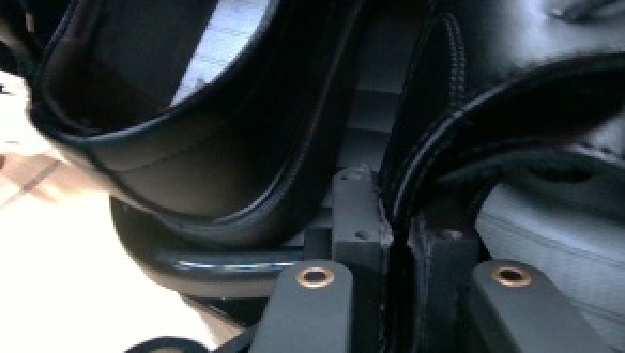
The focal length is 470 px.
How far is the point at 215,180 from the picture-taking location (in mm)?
154

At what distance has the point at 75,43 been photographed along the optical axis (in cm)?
16.1

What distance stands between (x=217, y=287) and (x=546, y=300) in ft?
0.507

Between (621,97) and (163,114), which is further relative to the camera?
(163,114)

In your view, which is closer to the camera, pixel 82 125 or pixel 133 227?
pixel 82 125

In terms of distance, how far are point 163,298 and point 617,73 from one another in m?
0.296

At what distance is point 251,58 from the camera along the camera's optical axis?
0.436ft

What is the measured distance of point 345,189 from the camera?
0.336ft

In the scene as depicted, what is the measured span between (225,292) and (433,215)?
0.439ft

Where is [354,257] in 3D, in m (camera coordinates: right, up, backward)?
(0.007, -0.014, -0.082)

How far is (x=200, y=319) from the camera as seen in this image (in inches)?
11.81

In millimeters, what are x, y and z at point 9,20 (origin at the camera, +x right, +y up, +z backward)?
(-100, 52, -162)

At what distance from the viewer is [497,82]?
8.0 cm

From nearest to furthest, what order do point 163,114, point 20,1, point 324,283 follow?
point 324,283 < point 163,114 < point 20,1

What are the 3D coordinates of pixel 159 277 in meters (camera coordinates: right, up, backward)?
(-0.066, -0.043, -0.205)

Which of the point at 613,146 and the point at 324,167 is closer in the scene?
the point at 613,146

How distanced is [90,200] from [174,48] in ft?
0.741

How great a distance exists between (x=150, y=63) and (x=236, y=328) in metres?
0.173

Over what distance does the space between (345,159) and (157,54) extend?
0.089 metres

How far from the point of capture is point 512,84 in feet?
0.260

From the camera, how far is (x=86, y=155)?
129 mm

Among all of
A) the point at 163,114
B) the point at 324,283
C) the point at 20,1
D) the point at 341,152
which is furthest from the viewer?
the point at 341,152

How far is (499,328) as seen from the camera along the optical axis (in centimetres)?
6.1
